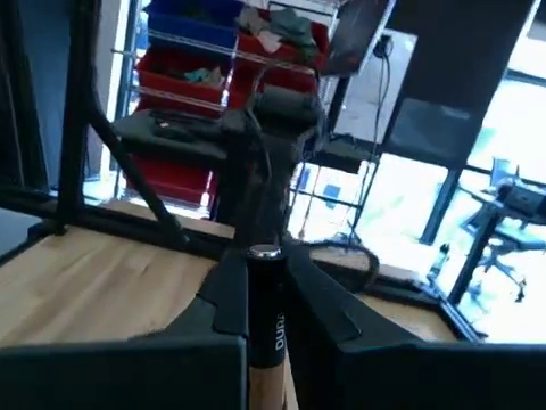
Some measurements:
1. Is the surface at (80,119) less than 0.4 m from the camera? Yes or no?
no
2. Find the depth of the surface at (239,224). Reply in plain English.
The depth is 0.35 m.
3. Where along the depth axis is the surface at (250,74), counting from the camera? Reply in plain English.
Around 2.17 m.
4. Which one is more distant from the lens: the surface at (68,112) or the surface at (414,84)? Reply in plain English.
The surface at (414,84) is the more distant one.
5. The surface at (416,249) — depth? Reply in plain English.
Estimated at 3.48 m.
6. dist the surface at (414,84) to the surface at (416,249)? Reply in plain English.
It comes to 1.44 m.
